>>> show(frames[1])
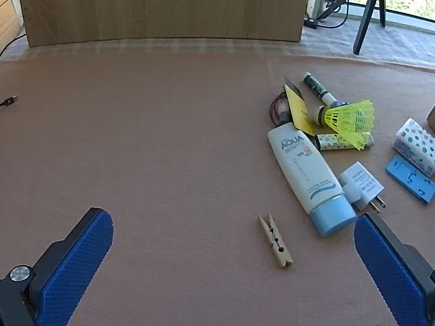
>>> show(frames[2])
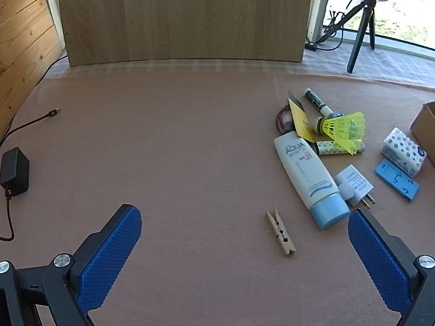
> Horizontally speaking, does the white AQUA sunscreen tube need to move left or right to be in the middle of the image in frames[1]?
Left.
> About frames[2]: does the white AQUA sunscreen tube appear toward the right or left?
Right.
